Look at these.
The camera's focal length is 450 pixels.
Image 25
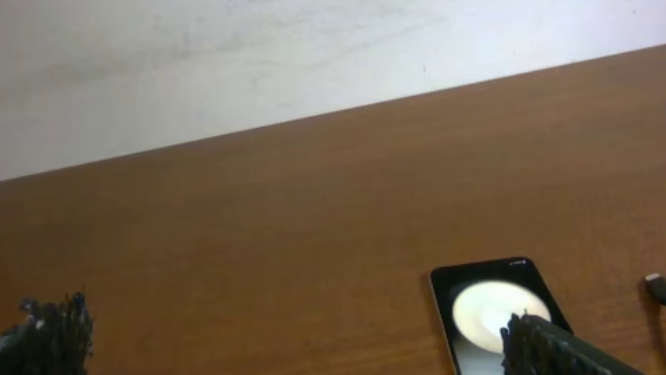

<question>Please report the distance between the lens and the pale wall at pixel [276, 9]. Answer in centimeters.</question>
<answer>54.1 centimetres, roughly.</answer>
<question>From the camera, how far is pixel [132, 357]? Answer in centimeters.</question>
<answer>Roughly 31.8 centimetres.</answer>
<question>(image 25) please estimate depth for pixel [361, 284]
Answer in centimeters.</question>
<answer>Close to 33.9 centimetres.</answer>
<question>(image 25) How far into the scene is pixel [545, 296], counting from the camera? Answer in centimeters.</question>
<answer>About 29.8 centimetres from the camera.</answer>
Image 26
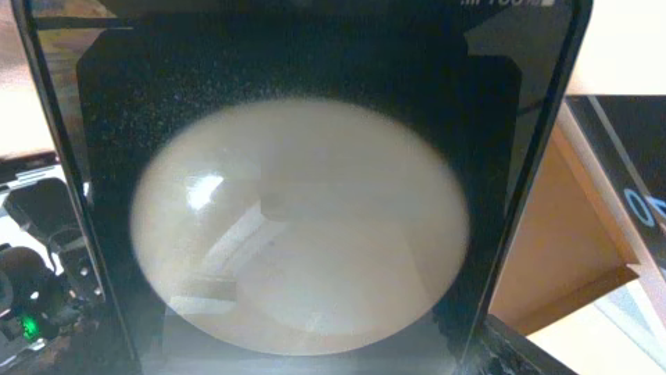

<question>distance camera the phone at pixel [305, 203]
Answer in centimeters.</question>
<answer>I'd estimate 7.1 centimetres.</answer>
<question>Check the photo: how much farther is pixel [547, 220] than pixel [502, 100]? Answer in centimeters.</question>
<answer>93.1 centimetres behind.</answer>
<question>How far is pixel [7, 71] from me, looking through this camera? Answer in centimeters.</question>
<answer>It's about 34.1 centimetres away.</answer>
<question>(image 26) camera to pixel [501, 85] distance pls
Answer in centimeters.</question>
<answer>6.4 centimetres, roughly.</answer>
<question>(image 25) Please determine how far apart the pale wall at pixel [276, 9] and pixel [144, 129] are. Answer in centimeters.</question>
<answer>My estimate is 24.8 centimetres.</answer>
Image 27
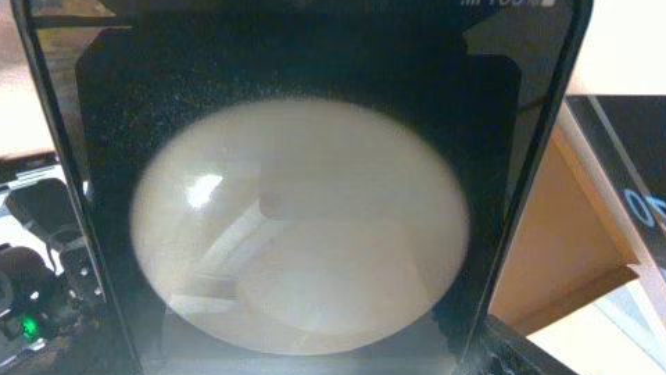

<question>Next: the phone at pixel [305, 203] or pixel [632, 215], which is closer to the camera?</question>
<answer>The phone at pixel [305, 203], it seems.</answer>
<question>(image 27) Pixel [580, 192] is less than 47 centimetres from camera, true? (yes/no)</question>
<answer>No.</answer>
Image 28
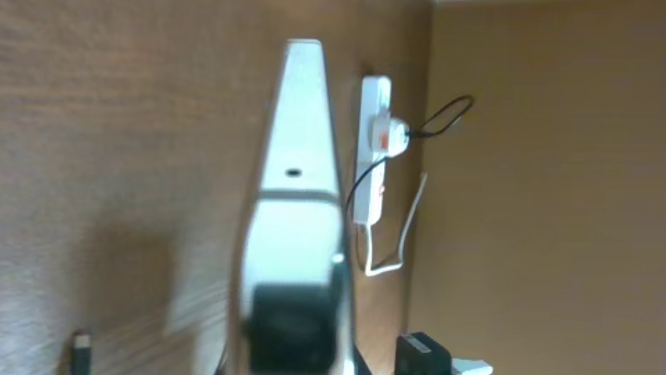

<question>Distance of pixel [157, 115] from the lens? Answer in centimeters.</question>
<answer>Roughly 28.9 centimetres.</answer>
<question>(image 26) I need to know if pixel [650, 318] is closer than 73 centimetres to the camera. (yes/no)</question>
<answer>No.</answer>
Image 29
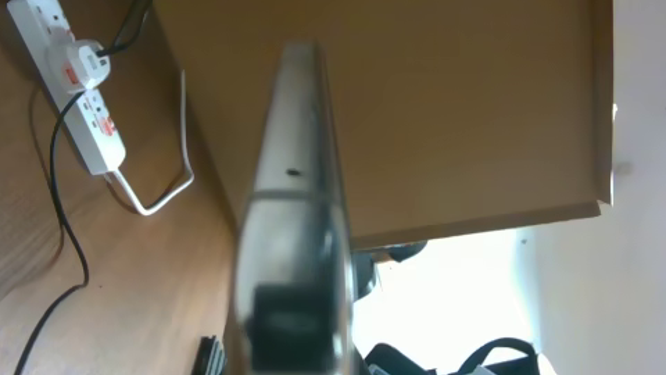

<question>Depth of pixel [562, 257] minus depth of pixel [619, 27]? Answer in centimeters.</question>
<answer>About 70.7 centimetres further away.</answer>
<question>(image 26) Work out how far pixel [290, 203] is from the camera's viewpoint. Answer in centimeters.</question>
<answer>Depth: 7.1 centimetres.</answer>
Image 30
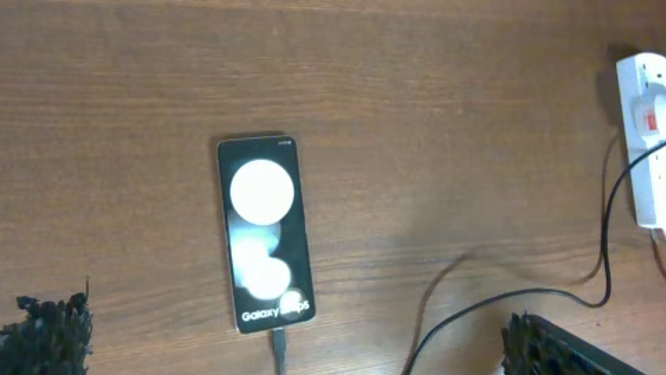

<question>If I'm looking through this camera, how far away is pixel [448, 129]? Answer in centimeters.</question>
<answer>Pixel [448, 129] sits about 47.6 centimetres away.</answer>
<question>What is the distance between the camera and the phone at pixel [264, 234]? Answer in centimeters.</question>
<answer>About 39.2 centimetres.</answer>
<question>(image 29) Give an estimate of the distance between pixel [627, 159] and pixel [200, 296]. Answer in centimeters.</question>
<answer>Just about 280.0 centimetres.</answer>
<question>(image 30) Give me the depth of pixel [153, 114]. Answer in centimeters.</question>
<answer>37.1 centimetres, roughly.</answer>
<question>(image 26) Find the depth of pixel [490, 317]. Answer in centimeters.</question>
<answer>Roughly 9.1 centimetres from the viewpoint.</answer>
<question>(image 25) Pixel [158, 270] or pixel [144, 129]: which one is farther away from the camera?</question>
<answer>Pixel [144, 129] is the more distant one.</answer>
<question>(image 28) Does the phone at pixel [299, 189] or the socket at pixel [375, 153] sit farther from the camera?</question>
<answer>The more distant is the socket.</answer>
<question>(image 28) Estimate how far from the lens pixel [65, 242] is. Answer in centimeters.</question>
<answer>Pixel [65, 242] sits about 23.9 centimetres away.</answer>
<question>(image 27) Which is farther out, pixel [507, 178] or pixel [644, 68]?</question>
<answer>pixel [644, 68]</answer>
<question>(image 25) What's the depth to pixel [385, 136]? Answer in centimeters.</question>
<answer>Around 52.8 centimetres.</answer>
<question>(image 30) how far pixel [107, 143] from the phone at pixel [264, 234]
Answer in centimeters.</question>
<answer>Around 15.0 centimetres, point to point.</answer>
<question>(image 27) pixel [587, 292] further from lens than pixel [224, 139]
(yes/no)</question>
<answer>Yes.</answer>
